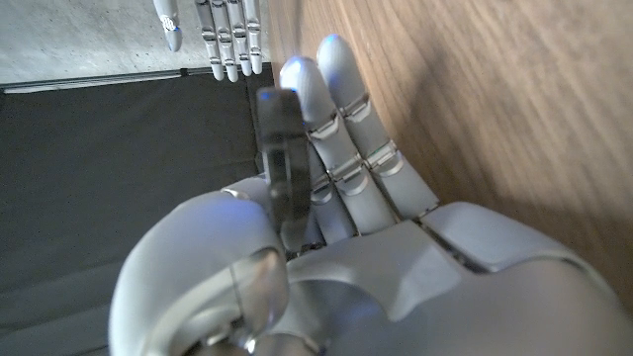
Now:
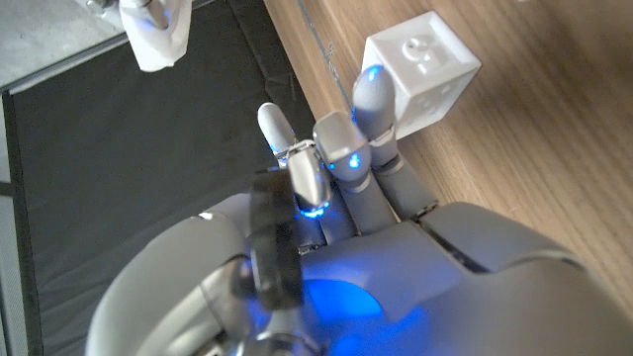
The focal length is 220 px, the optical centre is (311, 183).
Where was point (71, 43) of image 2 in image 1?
[90, 66]
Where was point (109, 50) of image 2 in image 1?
[124, 83]
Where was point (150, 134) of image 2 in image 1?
[129, 171]
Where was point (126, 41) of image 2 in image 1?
[143, 79]
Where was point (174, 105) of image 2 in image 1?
[164, 150]
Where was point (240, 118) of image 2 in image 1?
[223, 180]
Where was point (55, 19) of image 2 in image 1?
[83, 46]
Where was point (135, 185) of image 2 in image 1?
[93, 218]
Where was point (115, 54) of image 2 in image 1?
[126, 88]
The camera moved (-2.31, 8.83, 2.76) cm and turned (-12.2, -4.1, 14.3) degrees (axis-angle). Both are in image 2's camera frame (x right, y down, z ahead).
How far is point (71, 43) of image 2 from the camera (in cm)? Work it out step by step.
Match in image 1: (90, 66)
Lens distortion: small, but non-square pixels can throw off triangulation
Depth ≈ 75.2 cm
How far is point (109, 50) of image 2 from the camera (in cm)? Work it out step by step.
Match in image 1: (124, 83)
Lens distortion: small, but non-square pixels can throw off triangulation
Depth ≈ 73.4 cm
